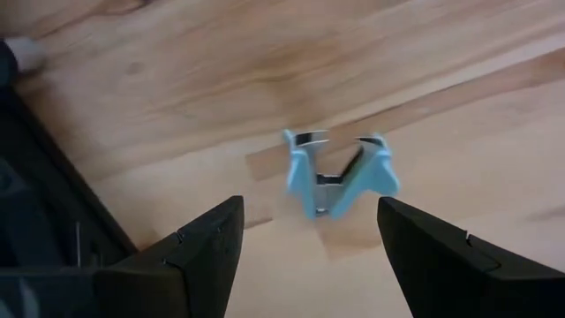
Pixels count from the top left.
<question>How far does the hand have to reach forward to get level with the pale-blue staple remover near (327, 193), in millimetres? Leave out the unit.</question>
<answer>39</answer>
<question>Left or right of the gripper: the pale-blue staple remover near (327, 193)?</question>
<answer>right</answer>
